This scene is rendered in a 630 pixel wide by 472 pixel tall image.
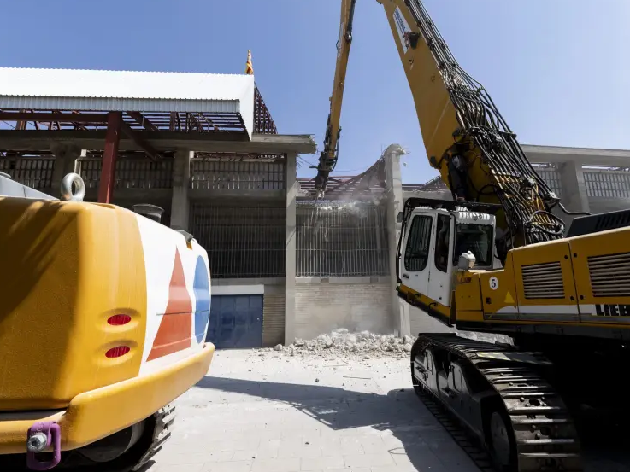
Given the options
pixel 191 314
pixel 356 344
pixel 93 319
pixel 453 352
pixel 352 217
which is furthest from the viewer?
pixel 352 217

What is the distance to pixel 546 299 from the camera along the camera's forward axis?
3.00 meters

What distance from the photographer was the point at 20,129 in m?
13.6

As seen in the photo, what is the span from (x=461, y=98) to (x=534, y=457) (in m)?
4.63

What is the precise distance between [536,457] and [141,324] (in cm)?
271

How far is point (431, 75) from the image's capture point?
5.85 m

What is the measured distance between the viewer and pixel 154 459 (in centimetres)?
383

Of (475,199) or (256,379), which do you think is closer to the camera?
(475,199)

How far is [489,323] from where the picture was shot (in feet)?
12.5

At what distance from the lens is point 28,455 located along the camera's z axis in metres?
1.67

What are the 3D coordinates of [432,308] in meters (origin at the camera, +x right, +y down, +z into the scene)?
(1.64, 1.01, 4.93)

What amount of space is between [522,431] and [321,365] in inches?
279

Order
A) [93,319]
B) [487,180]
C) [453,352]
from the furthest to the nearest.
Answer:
[487,180]
[453,352]
[93,319]

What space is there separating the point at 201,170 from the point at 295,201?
3786 millimetres

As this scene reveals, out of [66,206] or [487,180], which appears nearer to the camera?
[66,206]

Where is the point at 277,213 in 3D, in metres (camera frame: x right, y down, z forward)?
(-1.37, -0.86, 13.94)

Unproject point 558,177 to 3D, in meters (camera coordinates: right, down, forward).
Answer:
(10.19, -2.46, 14.16)

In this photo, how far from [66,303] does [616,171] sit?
1902cm

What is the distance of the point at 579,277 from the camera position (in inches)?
105

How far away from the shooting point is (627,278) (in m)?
2.34

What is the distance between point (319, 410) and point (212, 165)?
35.5ft

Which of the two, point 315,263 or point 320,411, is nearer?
point 320,411

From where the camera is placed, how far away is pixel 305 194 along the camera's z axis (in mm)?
14563
